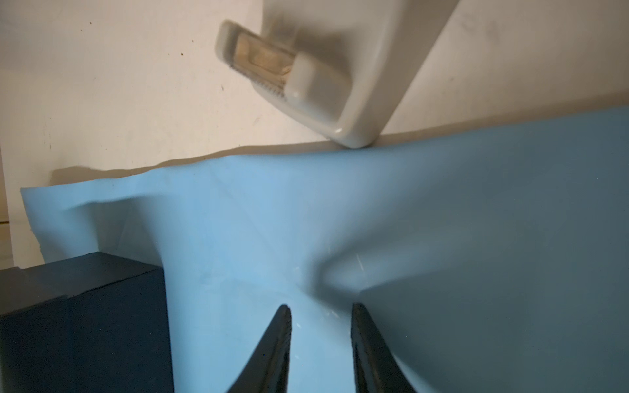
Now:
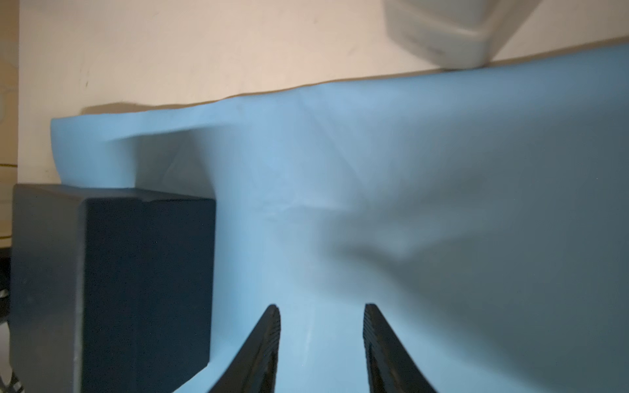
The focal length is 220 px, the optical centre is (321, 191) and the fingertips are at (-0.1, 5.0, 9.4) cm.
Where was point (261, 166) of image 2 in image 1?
[194, 237]
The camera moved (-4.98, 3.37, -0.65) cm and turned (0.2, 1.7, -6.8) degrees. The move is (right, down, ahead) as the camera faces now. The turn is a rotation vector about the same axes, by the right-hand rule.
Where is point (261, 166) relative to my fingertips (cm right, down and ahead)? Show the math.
In image 1: (194, 237)
Lens distortion: small
Without the rotation = (194, 237) rotated by (-0.2, -1.7, 6.8) degrees = (180, 223)
Shift in x = 180 - 261 = -81 px
Pixels from centre = 180 - 321 = -141 px
Depth = (focal length × move right - pixels from centre × move ahead) / shift = (220 × (-4.98) - (-141) × (-0.65)) / (-81) = (-1095.6 - 91.65) / (-81) = -1187.25 / (-81) = 14.7 cm
Right of the camera = (x - centre x) × depth / focal length = (261 - 321) × 14.7 / 220 = -4.0 cm
Down from the camera = (y - centre y) × depth / focal length = (166 - 191) × 14.7 / 220 = -1.7 cm
Offset = (right, down, depth) - fingertips = (-4.0, -1.7, 14.7) - (-0.1, 5.0, 9.4) = (-3.9, -6.7, 5.3) cm
Between the fingers? no
